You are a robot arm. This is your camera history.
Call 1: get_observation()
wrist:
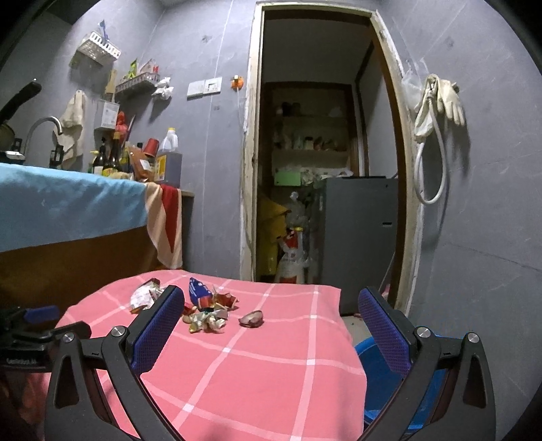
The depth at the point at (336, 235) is 1127 millimetres.
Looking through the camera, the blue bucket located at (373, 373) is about 336 millimetres away.
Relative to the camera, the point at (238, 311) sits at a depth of 357 millimetres.
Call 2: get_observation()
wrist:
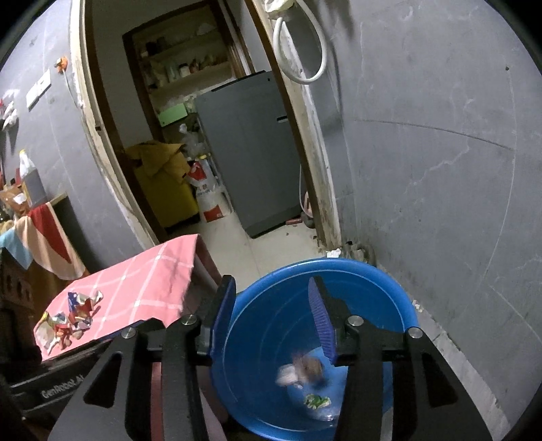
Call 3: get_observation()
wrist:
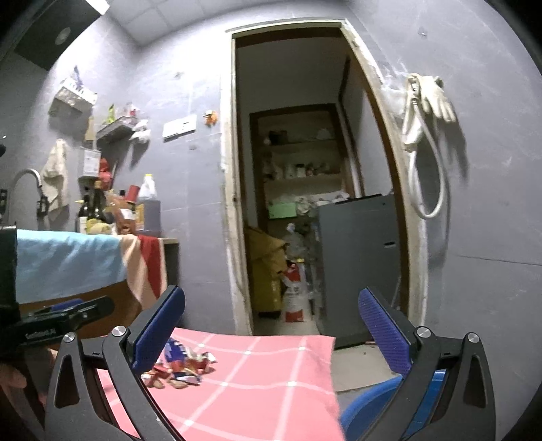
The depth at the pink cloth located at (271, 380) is 242 millimetres.
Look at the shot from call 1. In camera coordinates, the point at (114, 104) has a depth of 700 millimetres.
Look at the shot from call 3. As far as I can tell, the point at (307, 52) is 1231 millimetres from the camera.
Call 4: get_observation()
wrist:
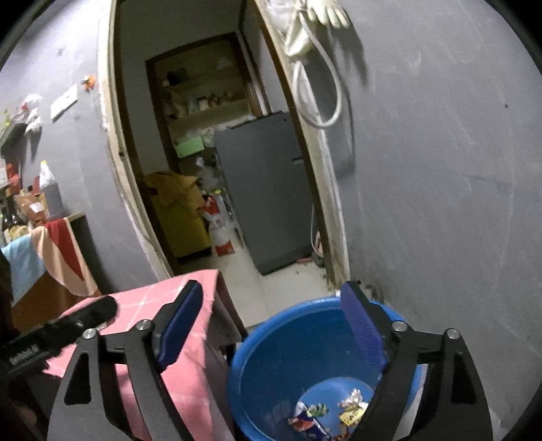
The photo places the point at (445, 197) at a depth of 356 millimetres.
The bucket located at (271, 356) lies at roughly 316 millimetres from the camera.
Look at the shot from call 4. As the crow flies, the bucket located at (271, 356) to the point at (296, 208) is 909 millimetres.
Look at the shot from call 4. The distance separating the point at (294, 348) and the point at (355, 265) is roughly 639 millimetres.
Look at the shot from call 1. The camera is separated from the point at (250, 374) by 190 millimetres.
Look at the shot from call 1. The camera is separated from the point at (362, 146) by 1790 millimetres.
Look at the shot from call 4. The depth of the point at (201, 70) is 1549 millimetres.
